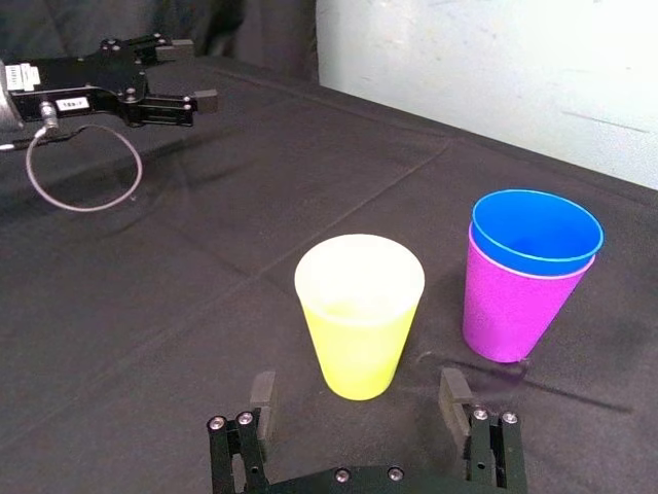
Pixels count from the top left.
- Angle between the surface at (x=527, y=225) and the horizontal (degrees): 83
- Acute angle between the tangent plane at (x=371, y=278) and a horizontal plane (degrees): 81
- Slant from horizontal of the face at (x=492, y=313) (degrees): 84
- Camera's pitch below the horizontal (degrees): 40
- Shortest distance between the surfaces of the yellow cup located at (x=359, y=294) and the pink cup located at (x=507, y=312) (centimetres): 3.3
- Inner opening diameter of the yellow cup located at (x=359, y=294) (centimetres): 5.8
